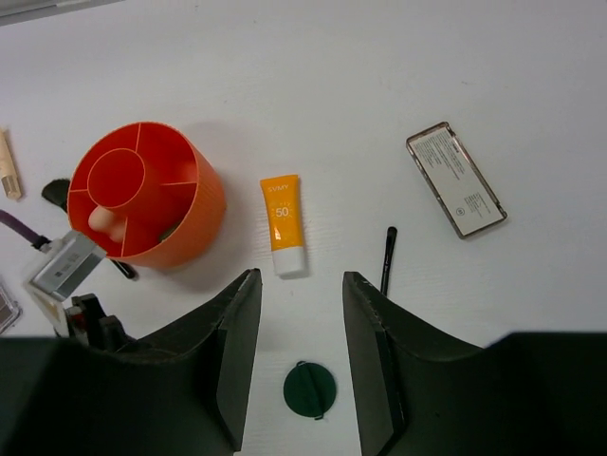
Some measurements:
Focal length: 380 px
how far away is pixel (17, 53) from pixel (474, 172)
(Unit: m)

0.706 m

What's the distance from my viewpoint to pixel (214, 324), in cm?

9.0 cm

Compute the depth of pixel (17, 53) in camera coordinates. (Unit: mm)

595 mm

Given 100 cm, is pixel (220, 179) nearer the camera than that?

Yep

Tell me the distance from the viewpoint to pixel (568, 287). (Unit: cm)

36.2 cm

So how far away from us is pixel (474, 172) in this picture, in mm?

398 mm

